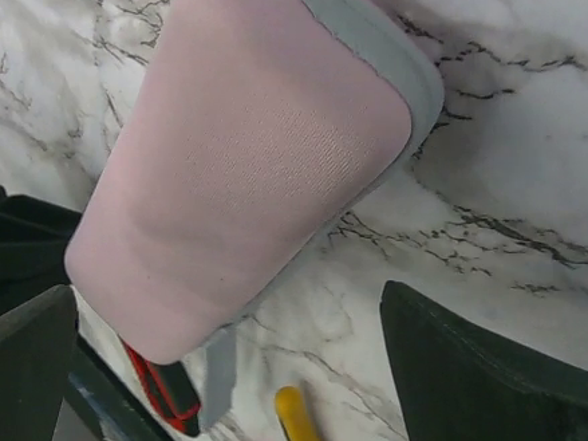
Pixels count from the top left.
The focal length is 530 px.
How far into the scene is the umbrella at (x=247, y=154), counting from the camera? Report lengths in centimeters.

13

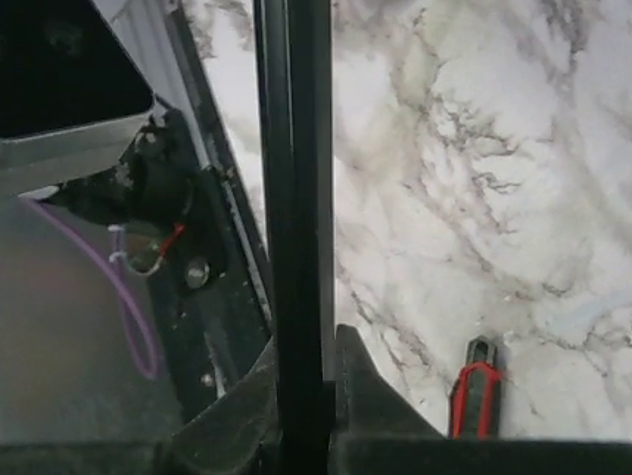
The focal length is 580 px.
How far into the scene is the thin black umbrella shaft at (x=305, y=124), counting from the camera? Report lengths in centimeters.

7

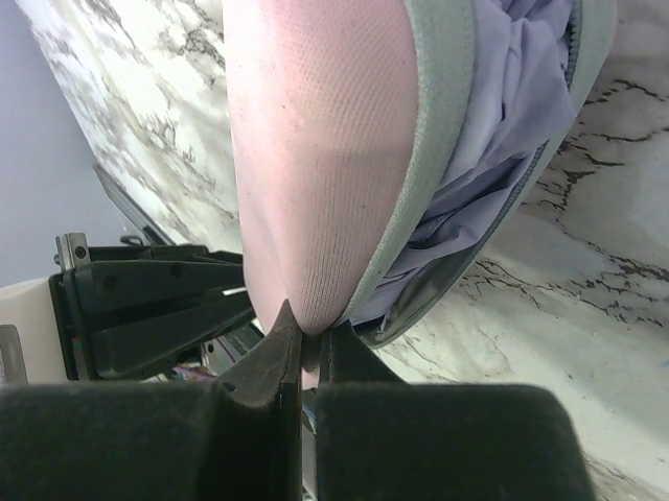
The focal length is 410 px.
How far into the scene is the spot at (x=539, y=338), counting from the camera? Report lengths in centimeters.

15

